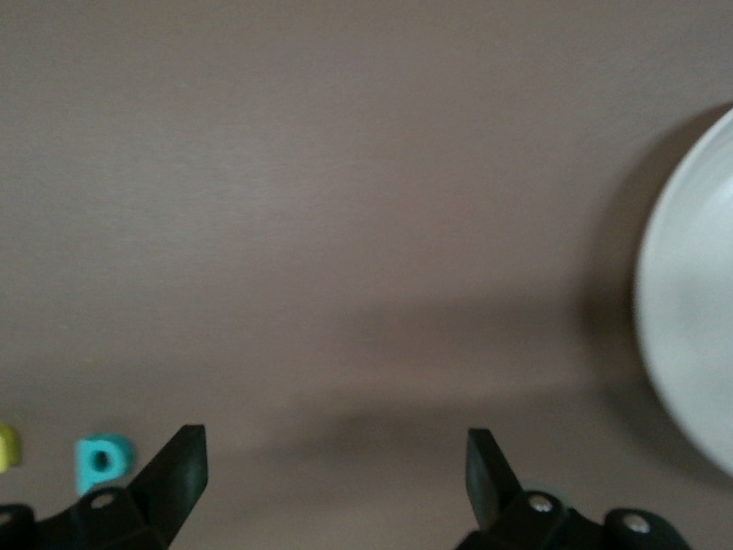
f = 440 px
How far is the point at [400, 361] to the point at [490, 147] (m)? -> roughly 0.115 m
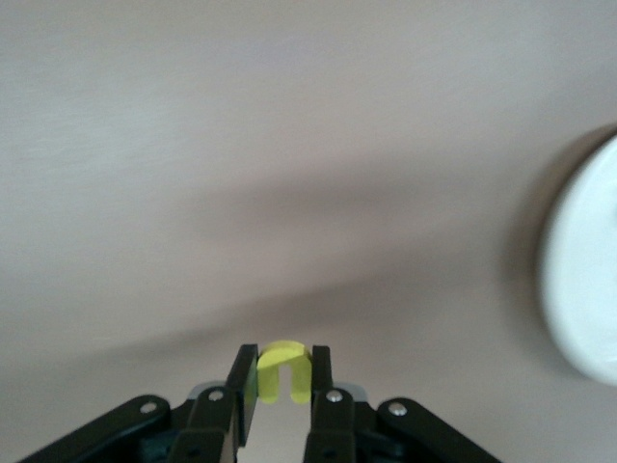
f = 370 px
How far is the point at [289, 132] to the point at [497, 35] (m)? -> roughly 0.142 m
